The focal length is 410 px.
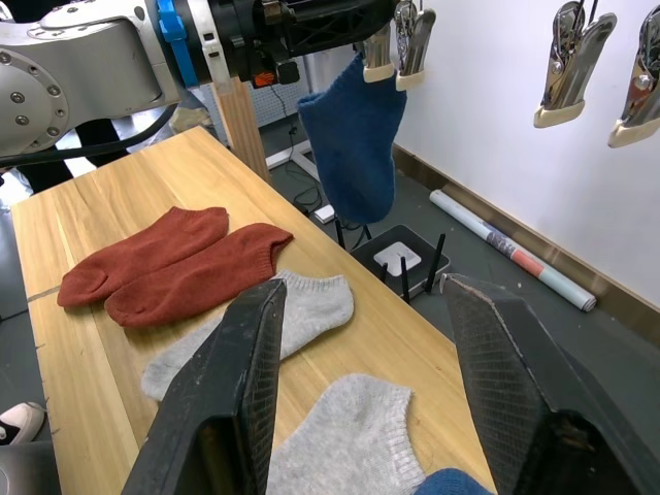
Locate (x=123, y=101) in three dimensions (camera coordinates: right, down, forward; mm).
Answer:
(-123, -84, 238)

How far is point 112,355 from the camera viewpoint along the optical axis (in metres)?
0.35

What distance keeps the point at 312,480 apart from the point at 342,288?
158mm

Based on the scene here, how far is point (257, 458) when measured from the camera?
66mm

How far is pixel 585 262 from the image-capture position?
3.508 ft

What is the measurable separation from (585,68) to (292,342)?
265mm

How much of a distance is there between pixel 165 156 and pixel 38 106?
0.41 m

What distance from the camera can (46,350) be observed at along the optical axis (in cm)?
36.7

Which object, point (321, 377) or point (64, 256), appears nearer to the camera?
point (321, 377)

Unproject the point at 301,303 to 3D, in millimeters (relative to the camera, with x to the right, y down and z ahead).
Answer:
(-26, 53, 360)

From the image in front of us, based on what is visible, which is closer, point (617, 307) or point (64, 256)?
point (64, 256)

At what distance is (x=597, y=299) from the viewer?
1.04m

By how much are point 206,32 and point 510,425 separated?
24.3 centimetres

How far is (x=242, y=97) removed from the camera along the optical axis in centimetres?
57.6

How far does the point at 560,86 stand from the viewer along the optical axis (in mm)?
190

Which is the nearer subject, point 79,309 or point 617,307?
point 79,309

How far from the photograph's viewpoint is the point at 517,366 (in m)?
0.07

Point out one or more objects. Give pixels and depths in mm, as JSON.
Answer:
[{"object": "blue sock", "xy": [352, 140], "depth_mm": 368}]
